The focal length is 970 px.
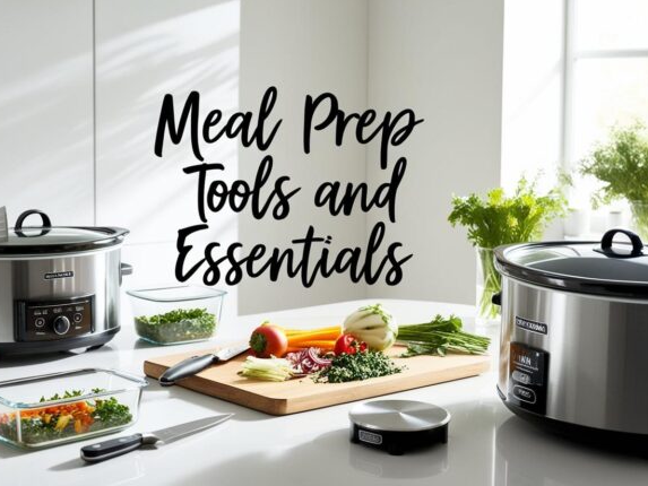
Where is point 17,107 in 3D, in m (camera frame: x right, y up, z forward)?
(-1.05, 0.46, 3.28)

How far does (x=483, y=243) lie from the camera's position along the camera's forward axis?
232 cm

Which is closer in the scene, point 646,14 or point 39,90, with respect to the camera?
point 39,90

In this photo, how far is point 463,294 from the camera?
4.85 m

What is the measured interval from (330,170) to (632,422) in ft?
12.6

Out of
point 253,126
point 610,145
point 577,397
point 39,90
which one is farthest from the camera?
point 253,126

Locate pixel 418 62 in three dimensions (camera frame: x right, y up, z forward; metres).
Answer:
(0.49, 0.92, 4.96)

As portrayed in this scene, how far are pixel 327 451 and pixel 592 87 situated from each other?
3.67 m

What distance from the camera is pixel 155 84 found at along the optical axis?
3.63 metres

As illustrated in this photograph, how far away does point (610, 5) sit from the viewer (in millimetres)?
4577

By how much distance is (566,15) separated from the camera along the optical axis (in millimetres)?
4732

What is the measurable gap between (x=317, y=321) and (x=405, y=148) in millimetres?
2808

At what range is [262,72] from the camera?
4.79 m

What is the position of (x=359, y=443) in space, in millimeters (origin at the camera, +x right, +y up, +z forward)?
(53, -304, 1465)

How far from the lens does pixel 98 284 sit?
1926 mm

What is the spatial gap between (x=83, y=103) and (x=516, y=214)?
1.80 metres

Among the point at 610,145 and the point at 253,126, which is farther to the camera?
the point at 253,126

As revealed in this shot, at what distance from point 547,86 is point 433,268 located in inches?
42.0

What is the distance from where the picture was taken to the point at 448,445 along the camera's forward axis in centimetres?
148

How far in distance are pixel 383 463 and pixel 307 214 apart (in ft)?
12.3

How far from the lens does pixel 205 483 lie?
129cm

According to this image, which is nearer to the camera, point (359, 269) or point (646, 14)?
point (646, 14)

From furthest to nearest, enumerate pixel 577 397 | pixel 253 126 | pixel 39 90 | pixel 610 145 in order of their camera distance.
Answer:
pixel 253 126 → pixel 610 145 → pixel 39 90 → pixel 577 397
